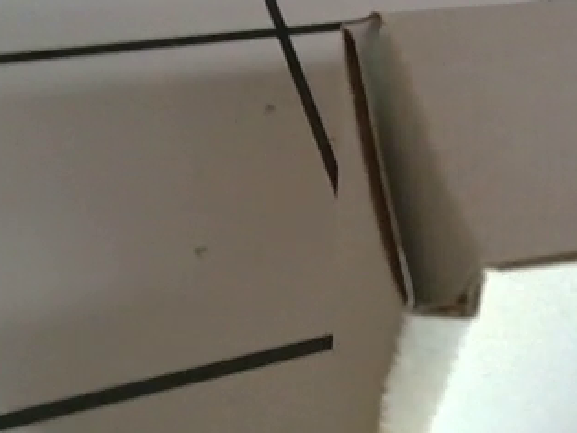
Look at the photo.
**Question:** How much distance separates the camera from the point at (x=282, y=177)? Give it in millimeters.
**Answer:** 202 mm

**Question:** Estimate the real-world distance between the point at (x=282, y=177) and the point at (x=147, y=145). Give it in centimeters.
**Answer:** 3.7 cm

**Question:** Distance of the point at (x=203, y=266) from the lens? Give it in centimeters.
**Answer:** 18.5 cm

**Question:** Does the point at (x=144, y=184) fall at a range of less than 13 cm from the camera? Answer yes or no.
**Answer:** No

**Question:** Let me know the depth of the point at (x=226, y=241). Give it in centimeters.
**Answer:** 19.0 cm

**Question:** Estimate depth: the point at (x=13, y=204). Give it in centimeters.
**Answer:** 18.6 cm

